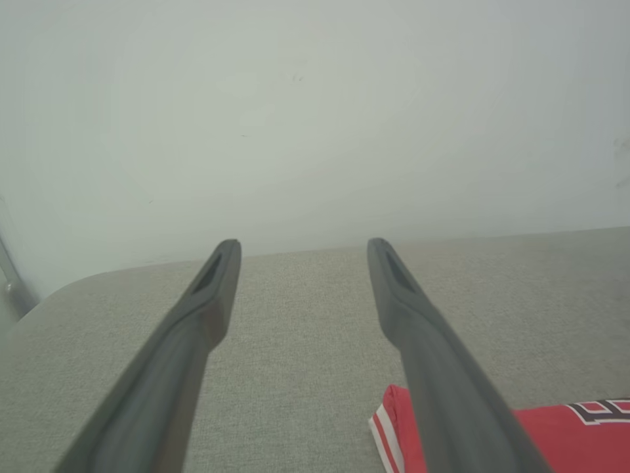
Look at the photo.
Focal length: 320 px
(1) Point x=302, y=42 is how far from the camera? (Unit: centimetres)
Solution: 55.8
(2) the depth at point x=363, y=225? (Unit: centimetres)
Solution: 71.2
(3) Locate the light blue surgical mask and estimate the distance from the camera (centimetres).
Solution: not visible
(4) depth of the garment near x=619, y=427
(Unit: centimetres)
Solution: 22.4
